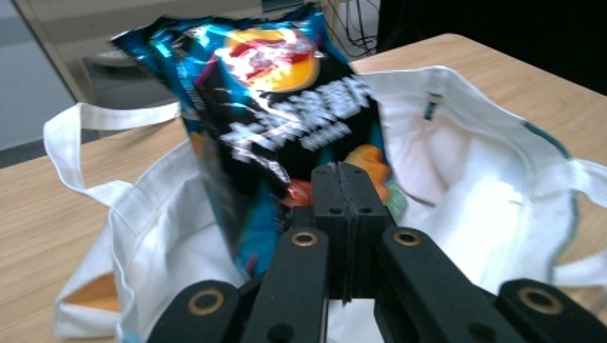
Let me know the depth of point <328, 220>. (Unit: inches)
3.2
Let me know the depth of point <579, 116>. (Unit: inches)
15.8
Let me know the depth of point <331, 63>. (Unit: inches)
7.0
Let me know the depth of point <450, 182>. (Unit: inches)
11.0
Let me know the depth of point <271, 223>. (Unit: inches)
5.7
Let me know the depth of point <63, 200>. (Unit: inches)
11.7
